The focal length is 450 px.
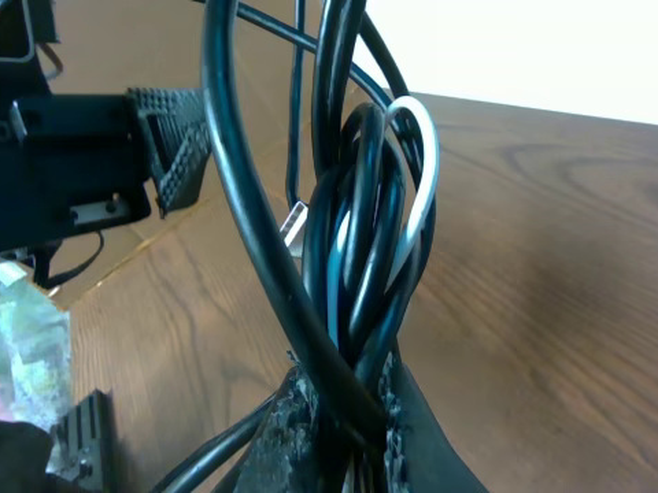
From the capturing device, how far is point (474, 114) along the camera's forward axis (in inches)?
28.20

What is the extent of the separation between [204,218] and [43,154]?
74.1 cm

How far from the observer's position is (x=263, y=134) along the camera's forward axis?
38.48 inches

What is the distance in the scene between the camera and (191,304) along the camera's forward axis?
702 mm

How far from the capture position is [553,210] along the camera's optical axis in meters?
0.49

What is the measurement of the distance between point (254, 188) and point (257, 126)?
93.3 cm

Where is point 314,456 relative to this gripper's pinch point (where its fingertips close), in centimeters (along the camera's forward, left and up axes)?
(-3.1, 0.4, 0.4)

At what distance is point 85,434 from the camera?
568mm

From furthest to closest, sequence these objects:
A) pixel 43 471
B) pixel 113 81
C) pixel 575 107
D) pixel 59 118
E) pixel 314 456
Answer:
pixel 113 81
pixel 575 107
pixel 43 471
pixel 59 118
pixel 314 456

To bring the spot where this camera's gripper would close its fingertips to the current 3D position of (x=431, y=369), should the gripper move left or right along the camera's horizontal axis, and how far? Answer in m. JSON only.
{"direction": "right", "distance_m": 0.097}

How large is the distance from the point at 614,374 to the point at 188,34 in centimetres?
85.6

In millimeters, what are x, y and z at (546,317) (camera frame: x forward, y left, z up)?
(407, -202, -65)

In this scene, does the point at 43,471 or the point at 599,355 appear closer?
the point at 599,355

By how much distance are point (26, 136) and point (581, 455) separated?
0.39 m

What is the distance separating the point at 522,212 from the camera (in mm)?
511

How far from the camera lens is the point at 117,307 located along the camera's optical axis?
816 millimetres

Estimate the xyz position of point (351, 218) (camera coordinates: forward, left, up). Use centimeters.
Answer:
(10.1, -0.5, 0.6)

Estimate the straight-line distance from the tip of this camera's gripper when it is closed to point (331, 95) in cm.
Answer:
7.2

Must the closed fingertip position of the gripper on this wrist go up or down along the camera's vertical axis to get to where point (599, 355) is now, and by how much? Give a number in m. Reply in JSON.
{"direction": "down", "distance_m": 0.055}

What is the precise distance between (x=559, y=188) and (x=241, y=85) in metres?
0.66

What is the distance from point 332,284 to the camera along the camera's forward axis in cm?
10.0

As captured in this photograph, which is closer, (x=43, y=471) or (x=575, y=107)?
(x=43, y=471)

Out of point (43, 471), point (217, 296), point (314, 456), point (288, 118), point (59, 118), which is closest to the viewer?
point (314, 456)

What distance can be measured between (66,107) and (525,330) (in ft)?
1.28

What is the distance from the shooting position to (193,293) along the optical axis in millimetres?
723

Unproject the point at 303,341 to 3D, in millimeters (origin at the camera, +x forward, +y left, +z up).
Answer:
(78, 4, -17)
